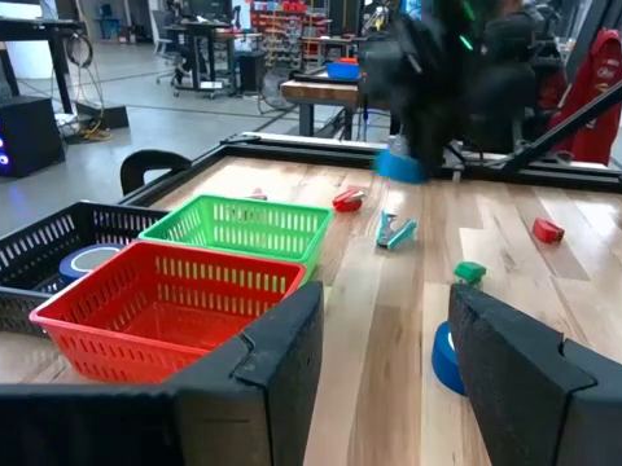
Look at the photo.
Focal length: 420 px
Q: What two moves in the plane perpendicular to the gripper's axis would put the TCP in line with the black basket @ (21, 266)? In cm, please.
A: Left 31.0 centimetres and down 9.7 centimetres.
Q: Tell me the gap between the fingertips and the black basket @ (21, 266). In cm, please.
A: 40.7 centimetres.
